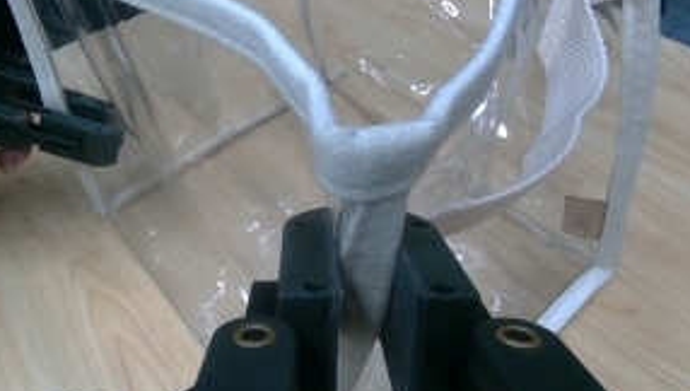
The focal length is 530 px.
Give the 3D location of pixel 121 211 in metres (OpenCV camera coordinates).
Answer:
(-0.150, 0.010, 0.341)

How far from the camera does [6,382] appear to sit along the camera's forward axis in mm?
258

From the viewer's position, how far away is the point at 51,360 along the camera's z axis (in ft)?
0.875

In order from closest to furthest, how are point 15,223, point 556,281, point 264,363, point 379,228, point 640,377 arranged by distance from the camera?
point 264,363, point 379,228, point 640,377, point 556,281, point 15,223

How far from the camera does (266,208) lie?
34.0 cm

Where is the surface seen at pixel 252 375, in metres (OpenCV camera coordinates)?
(-0.011, 0.022, 0.063)

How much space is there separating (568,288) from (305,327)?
0.254 m

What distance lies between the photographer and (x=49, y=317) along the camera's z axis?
28.5 centimetres

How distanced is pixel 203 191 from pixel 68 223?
92 mm

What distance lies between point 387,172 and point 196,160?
31.3 centimetres

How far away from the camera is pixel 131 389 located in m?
0.256

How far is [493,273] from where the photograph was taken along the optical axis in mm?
302

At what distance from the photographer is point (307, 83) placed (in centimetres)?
8.6

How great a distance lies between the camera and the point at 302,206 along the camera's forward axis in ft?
1.115

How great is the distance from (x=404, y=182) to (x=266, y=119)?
0.329 meters

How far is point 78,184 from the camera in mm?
361

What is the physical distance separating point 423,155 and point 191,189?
0.971 feet

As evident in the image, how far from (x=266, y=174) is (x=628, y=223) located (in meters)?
0.229

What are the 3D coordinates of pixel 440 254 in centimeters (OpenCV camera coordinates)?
(1.6, 1.0, 9.1)

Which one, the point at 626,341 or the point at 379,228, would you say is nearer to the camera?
the point at 379,228

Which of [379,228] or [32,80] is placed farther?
[32,80]

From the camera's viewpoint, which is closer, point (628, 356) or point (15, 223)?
point (628, 356)

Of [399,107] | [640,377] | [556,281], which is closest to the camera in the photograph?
[640,377]
